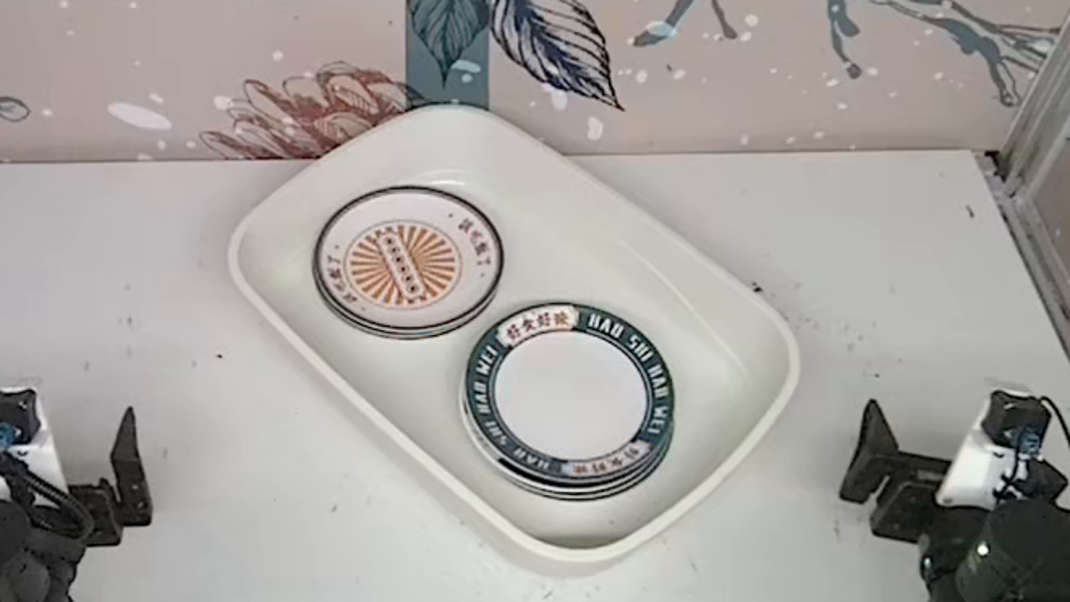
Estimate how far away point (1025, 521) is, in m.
0.714
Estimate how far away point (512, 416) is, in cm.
100.8
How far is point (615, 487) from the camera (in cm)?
95.9
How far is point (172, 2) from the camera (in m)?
1.121
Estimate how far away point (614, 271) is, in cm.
110.2
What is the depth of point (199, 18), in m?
1.140
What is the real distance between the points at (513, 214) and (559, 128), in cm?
13.0
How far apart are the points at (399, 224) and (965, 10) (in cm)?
58.7
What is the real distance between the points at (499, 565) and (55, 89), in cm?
65.9
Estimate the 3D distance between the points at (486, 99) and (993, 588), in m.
0.679
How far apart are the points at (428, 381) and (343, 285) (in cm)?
12.6
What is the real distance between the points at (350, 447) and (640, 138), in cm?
48.1
